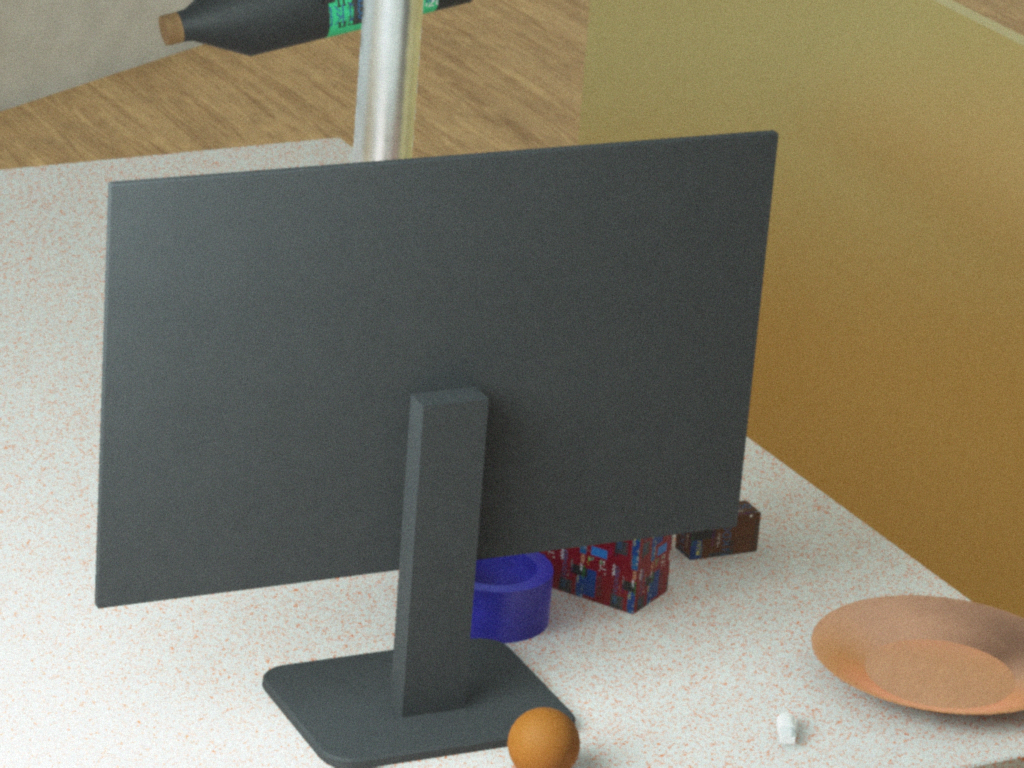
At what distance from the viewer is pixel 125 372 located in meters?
2.692

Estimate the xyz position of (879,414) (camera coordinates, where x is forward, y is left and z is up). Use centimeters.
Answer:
(389.1, -39.5, -3.3)

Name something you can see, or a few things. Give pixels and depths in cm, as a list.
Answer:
- monitor (423, 395): 280.2 cm
- ball (543, 740): 279.4 cm

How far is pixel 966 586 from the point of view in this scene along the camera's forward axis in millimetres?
3783

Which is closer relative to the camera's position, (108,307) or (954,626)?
(108,307)

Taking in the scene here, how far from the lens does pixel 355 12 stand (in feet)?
11.609

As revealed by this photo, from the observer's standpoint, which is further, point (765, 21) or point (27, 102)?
point (27, 102)

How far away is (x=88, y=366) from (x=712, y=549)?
2.258ft

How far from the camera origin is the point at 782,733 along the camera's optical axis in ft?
9.540

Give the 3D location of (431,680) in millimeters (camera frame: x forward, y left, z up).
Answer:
(2883, 64, -236)

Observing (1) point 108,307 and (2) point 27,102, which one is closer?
(1) point 108,307

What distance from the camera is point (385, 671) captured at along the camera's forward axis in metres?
2.957

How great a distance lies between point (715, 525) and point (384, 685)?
303 millimetres

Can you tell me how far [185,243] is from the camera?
105.22 inches

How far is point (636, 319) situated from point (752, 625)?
371 mm

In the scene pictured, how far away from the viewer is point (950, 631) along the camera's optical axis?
3.109 m

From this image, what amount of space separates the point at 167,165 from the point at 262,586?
1366mm

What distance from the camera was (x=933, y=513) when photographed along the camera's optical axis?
3822mm
